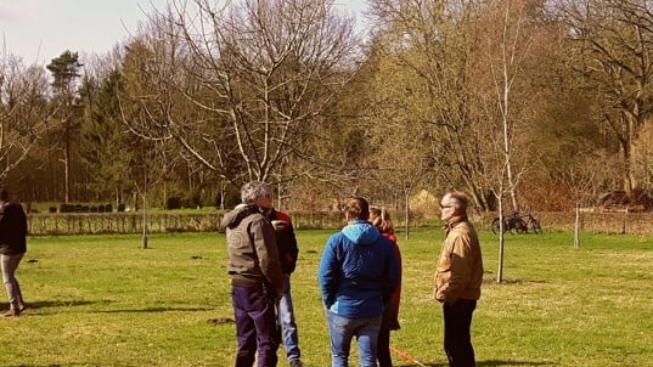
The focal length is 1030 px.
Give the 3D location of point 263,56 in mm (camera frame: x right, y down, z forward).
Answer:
(-818, -1649, 13313)

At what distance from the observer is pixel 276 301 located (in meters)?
8.76

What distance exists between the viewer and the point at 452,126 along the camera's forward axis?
165 feet

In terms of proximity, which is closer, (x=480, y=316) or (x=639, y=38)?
(x=480, y=316)

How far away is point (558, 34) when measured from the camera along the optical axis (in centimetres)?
5391

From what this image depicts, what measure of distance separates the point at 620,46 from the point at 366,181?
76.0 feet

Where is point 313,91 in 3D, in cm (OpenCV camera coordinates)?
(-18, -127, 1416)

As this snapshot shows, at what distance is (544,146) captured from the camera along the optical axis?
5437 cm

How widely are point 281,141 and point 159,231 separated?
107 feet

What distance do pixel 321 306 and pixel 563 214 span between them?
30.0m

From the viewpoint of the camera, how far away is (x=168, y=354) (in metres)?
11.8

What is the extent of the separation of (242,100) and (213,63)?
2.07 ft

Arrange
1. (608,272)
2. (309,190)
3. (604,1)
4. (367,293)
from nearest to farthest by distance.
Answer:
(367,293) → (608,272) → (309,190) → (604,1)

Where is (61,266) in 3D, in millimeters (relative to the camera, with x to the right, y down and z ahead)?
(-6484, 2033, 25523)

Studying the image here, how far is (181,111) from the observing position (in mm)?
23744

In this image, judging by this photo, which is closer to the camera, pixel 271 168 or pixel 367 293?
pixel 367 293

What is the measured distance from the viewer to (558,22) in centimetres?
5515

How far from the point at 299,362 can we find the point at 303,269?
45.5 feet

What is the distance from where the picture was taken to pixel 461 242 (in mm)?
8511

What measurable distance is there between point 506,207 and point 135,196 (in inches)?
1019

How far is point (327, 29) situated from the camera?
53.8 feet

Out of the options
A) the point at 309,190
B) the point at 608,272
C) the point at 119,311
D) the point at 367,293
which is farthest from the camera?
the point at 309,190

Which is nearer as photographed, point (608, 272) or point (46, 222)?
point (608, 272)
